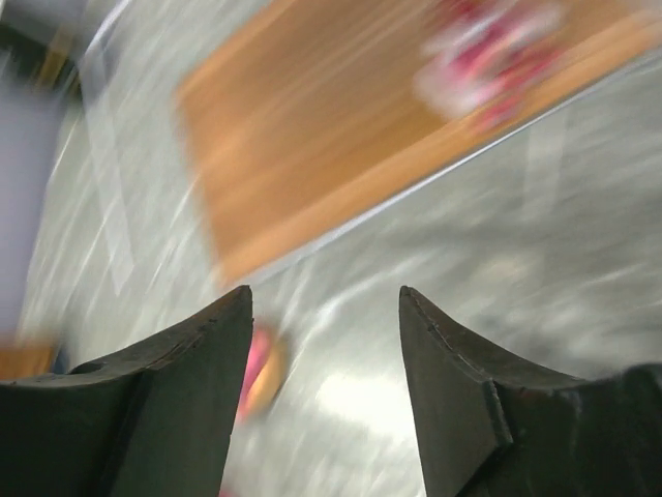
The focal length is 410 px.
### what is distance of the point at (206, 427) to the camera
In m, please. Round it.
0.10 m.

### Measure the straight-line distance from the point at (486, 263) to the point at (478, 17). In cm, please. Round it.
12 cm.

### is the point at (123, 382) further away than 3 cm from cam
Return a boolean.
True

